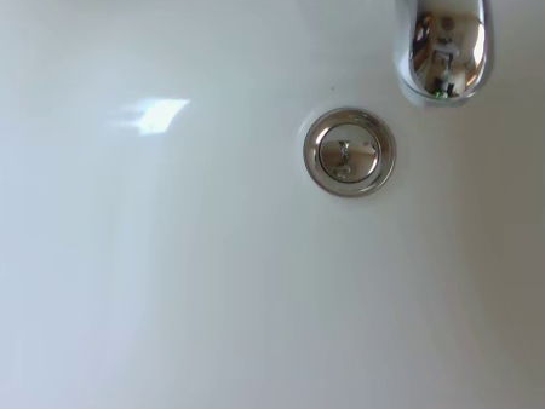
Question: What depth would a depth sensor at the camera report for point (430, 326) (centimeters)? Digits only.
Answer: 34.2

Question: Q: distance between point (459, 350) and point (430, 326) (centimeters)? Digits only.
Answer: 1.7

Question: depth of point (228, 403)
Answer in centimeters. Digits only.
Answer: 33.4

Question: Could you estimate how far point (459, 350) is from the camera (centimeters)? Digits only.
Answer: 34.1

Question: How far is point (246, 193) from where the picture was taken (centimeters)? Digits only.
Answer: 34.5

